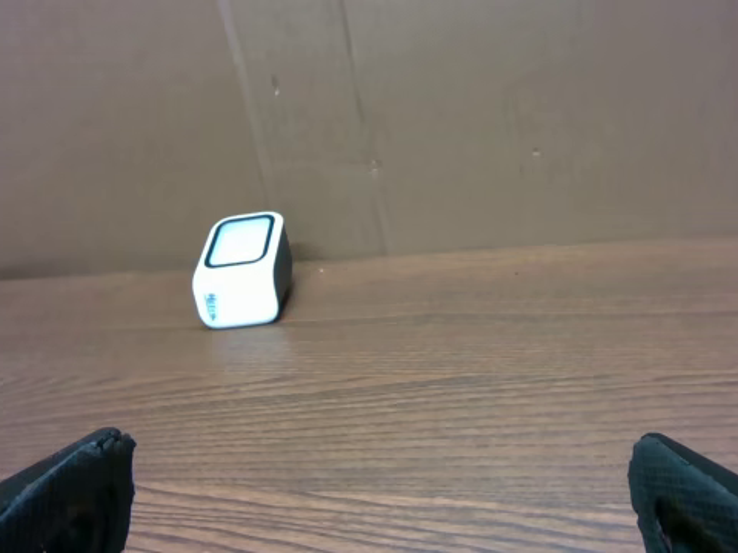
What's the depth of point (323, 331) in this frame (inches)? A rough figure will do. Format: JSON
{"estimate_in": 20}
What's the depth of point (571, 263) in this frame (inches)? A rough figure will do. Format: JSON
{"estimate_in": 22}
What's the depth of point (0, 295) in this frame (inches)? A rough figure will do. Format: JSON
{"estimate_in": 30}
What's the depth of point (223, 369) in this frame (inches)? A rough figure will do. Format: JSON
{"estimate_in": 19}
What's the depth of point (219, 404) in this frame (inches)? A rough figure will do. Format: JSON
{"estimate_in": 17}
What's the depth of point (420, 384) in this frame (inches)? A rough figure will do. Format: JSON
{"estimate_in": 16}
How far from the camera would you say point (20, 215) is (inches)? A rough figure will do. Format: JSON
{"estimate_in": 31}
Estimate, in the real 3D scene, the distance from point (571, 263) to point (420, 384). [inches] A rough figure will do. Format: JSON
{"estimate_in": 10}
